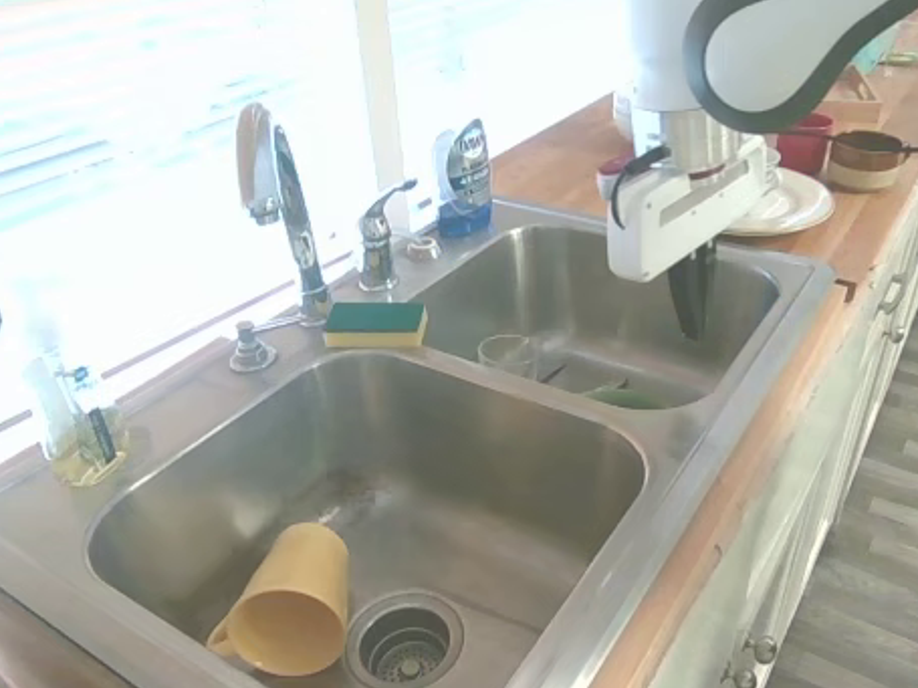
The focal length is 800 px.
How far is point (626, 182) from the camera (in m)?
0.63
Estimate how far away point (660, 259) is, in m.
0.66
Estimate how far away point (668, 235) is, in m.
0.66
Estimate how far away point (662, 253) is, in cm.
66.3
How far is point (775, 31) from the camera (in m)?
0.48
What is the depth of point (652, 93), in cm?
62.7
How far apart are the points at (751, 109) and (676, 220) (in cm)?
16.1
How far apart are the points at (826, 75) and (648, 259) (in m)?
0.20
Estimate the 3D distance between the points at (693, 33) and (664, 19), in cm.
8.2
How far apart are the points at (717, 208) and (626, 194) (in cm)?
12.0
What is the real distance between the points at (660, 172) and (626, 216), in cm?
5.4
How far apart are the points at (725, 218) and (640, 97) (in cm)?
14.8
